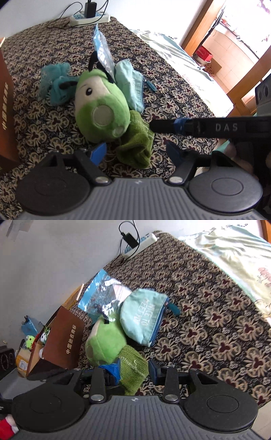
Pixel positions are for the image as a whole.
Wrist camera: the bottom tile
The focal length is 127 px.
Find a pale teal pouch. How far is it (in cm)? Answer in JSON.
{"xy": [142, 318], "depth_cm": 22.7}
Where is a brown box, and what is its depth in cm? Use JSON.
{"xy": [68, 342], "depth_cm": 33.8}
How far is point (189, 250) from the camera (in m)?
0.280
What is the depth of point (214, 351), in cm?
14.7
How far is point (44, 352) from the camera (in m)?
0.254
